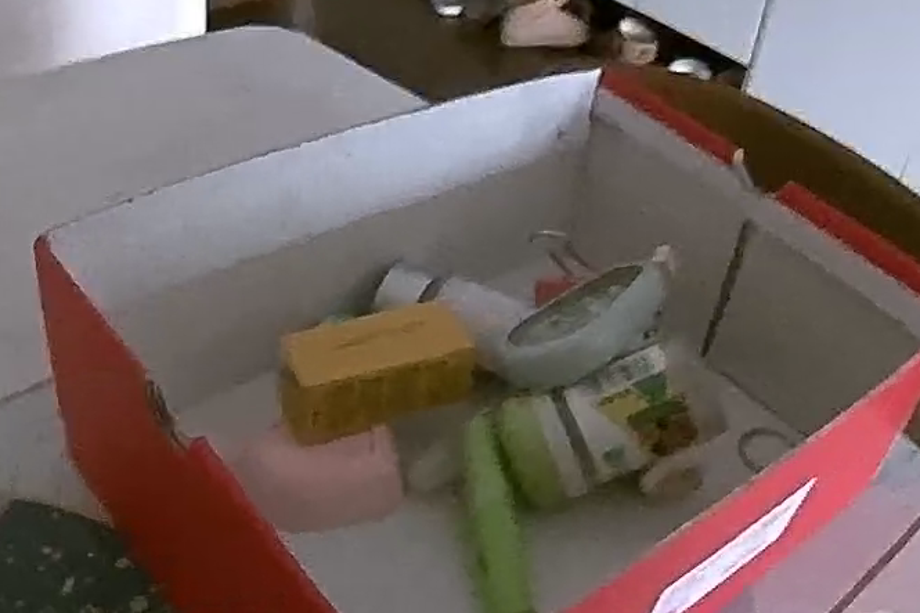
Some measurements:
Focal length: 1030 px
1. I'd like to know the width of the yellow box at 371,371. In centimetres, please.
I'd say 4.3 cm.
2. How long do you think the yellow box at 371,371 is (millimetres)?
I make the yellow box at 371,371 about 80 mm.
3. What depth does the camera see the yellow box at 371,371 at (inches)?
It's about 15.6 in away.
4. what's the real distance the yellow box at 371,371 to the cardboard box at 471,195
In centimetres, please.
About 12.7 cm.
